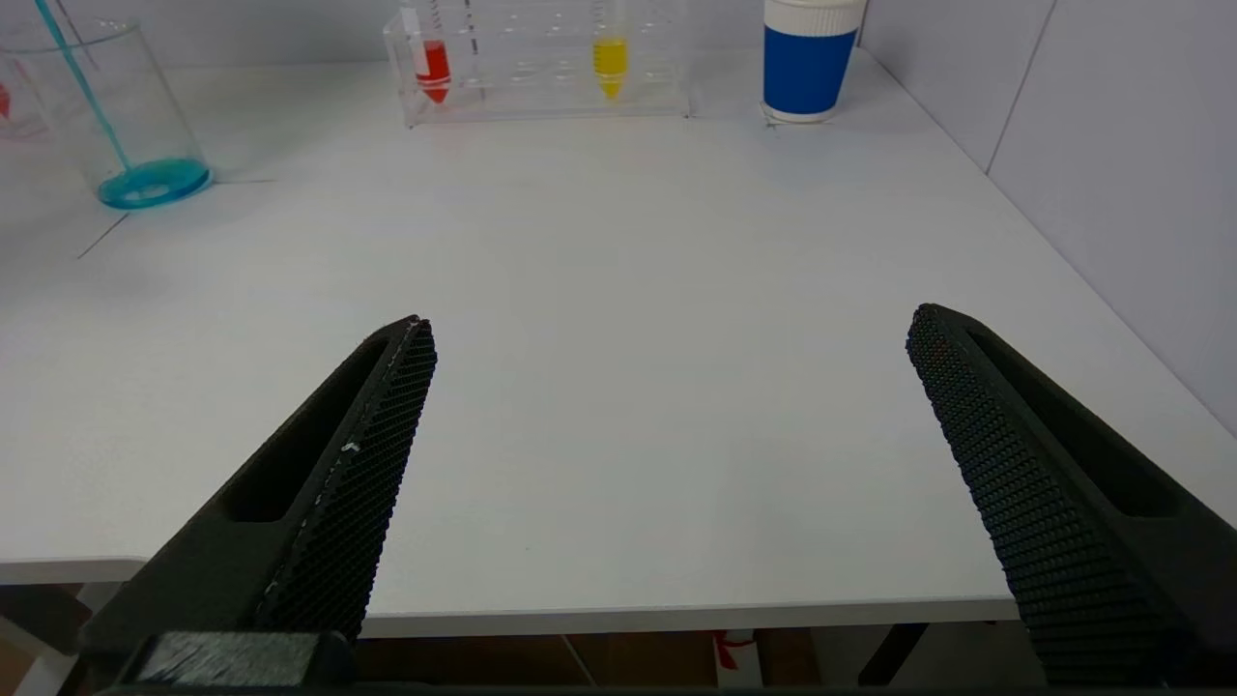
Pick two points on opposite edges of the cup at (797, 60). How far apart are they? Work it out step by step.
Physical size ≈ 6.2 cm
Edges: (764, 60), (848, 61)
Size in pixels = √((848 − 764)² + (61 − 60)²) = 84 px
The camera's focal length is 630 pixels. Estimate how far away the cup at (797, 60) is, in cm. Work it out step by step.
Depth = focal length × physical size / size in pixels = 630 × 6.2 / 84 = 46.5 cm
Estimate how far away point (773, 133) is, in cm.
48.7
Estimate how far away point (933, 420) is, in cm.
27.1
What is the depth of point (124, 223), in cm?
41.1
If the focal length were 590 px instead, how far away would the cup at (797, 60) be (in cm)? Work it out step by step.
Depth = focal length × physical size / size in pixels = 590 × 6.2 / 84 = 43.5 cm
